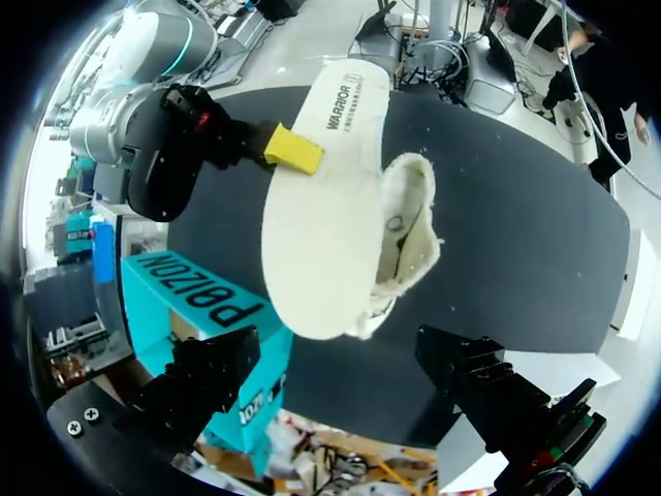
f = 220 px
The z-distance from the camera to pixel (402,276) is 24.0 centimetres.
Seen from the camera, pixel (471,155) lies at a depth of 26.3 centimetres.
From the lens, pixel (458,374) is about 6.4 centimetres away.
In camera coordinates, pixel (231,301) has a depth of 32.7 centimetres.
Measured from the camera, pixel (378,386) is 34.2 centimetres away.
Measured from the camera, pixel (259,315) is 31.5 centimetres away.
A string stretched from pixel (471,155) to pixel (402,276) would measure 22.1 centimetres.
